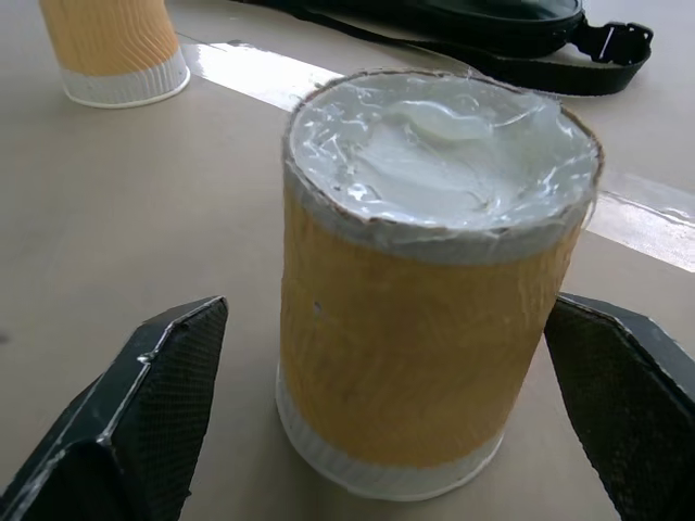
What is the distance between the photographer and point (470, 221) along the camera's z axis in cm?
6.3

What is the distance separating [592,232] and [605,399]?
0.385ft

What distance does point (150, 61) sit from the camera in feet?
0.718

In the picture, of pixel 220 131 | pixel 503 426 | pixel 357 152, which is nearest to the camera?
pixel 357 152

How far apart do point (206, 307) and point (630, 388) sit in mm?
77

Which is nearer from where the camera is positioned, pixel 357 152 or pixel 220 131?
pixel 357 152

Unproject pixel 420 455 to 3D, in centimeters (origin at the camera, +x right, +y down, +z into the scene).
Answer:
(1.7, 4.1, 9.0)

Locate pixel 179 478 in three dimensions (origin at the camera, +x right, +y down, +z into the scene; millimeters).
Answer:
(-27, 36, 71)

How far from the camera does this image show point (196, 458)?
0.079 metres

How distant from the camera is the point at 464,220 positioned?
64 mm

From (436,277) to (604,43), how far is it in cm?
31.3

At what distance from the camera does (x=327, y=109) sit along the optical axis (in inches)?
3.19

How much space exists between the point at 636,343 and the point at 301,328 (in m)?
0.056

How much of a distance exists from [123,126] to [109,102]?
0.015 meters

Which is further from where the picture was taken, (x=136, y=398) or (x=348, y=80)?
(x=348, y=80)

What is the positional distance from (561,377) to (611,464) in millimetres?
19

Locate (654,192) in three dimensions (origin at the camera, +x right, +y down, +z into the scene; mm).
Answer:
(139, -31, 188)

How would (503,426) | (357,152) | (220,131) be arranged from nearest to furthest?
(357,152) < (503,426) < (220,131)

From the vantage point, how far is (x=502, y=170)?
74mm

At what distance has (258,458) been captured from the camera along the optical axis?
0.105 m

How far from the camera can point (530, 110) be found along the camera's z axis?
8.2 centimetres

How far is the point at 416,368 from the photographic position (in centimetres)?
7.3

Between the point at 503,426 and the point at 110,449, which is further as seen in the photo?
the point at 503,426
